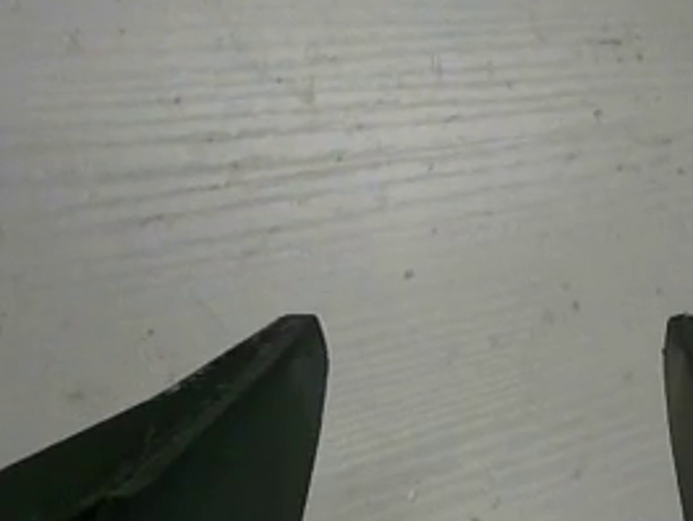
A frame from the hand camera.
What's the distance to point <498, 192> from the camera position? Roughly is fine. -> 10in
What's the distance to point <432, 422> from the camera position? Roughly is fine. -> 9in
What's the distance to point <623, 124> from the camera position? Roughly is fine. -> 10in
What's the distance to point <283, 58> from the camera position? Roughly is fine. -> 9in
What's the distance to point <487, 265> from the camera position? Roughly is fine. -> 10in
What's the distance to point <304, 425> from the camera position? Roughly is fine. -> 6in
